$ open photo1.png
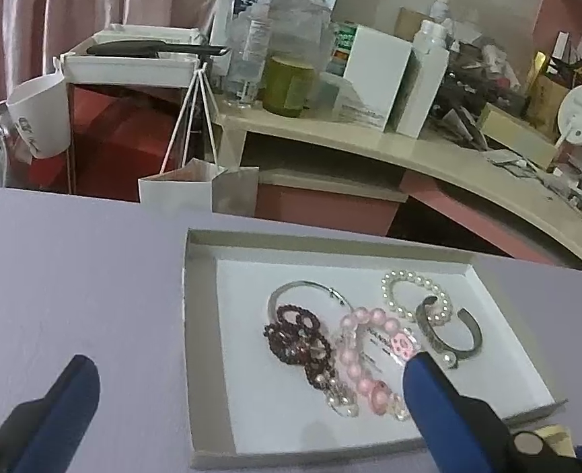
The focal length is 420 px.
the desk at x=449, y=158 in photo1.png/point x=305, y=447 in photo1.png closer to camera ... Point x=305, y=447 in photo1.png
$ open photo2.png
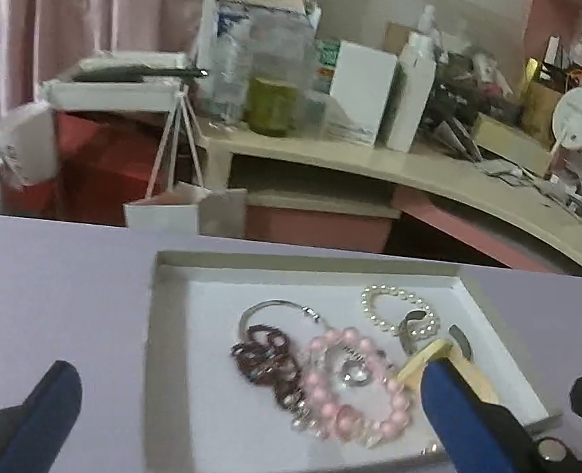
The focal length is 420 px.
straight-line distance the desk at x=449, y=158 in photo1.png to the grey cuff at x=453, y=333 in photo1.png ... 53.6 cm
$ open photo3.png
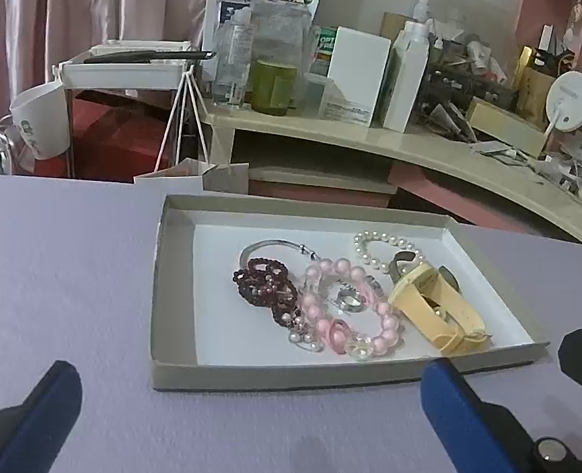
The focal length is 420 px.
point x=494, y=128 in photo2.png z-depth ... 88.8 cm
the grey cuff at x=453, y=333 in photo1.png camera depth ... 33.8 cm
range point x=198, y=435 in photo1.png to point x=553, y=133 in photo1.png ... 113.1 cm
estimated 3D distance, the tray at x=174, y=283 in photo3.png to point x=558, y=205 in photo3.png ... 77.5 cm
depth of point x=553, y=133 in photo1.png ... 93.8 cm
